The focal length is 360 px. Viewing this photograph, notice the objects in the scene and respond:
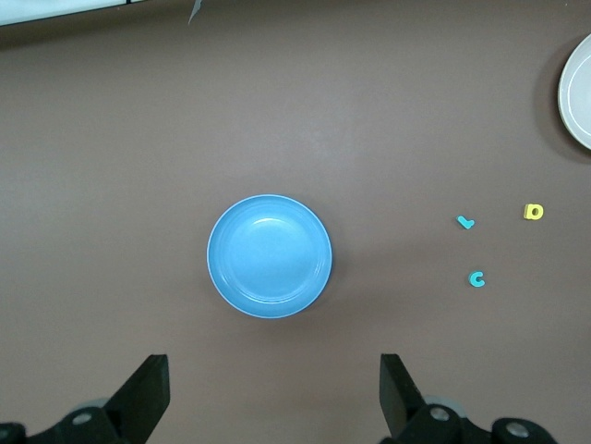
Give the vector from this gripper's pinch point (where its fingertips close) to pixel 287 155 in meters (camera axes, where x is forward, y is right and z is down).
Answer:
(0.408, -0.007, -0.174)

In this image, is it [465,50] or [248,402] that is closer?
[465,50]

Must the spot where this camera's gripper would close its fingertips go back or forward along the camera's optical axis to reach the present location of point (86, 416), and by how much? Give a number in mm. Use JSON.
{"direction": "back", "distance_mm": 61}

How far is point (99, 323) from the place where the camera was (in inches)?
24.02

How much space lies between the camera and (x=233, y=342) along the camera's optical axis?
0.602 m

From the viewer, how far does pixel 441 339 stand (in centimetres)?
58.6

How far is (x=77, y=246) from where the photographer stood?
0.600 meters

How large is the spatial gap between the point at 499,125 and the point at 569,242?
0.219 metres

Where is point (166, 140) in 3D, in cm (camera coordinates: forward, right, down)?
(57.8, -21.4, -13.9)

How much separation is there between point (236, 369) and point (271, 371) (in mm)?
60

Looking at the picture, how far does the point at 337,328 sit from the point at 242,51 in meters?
0.472

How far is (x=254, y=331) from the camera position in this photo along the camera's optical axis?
59.9 cm

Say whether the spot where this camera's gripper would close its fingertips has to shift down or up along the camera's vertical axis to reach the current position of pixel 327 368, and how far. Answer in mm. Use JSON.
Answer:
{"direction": "down", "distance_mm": 176}

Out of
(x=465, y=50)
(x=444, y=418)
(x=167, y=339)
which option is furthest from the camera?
(x=167, y=339)

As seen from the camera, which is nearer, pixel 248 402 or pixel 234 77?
pixel 234 77

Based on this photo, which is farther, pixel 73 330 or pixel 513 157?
pixel 73 330

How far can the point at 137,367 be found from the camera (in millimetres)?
614

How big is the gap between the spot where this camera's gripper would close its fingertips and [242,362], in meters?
0.479

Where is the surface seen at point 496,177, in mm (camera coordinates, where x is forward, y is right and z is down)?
(561, 313, -77)

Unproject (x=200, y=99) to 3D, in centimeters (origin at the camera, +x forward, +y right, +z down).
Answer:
(57.1, -15.6, -20.2)

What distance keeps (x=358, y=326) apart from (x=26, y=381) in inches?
23.20

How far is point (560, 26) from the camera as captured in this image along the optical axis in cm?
53.7

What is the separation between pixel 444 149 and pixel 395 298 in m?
0.250

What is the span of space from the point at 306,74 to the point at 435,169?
253 millimetres

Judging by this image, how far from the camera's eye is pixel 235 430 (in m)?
0.615

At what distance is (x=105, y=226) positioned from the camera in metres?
0.595

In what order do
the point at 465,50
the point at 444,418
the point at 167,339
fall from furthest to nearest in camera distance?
1. the point at 167,339
2. the point at 465,50
3. the point at 444,418
